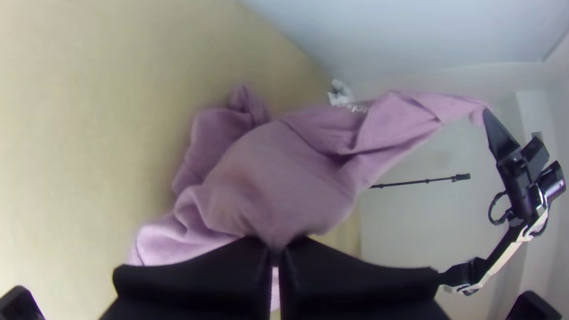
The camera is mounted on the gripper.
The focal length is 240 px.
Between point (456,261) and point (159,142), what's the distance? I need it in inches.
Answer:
76.9 in or so.
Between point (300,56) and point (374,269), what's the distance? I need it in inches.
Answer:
23.4 in or so.
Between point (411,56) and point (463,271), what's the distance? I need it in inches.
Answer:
32.6 in or so.
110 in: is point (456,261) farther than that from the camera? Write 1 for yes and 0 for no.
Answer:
0
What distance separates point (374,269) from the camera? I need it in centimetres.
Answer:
4.9 cm or so.
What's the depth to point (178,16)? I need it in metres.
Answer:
About 0.240 m from the camera.
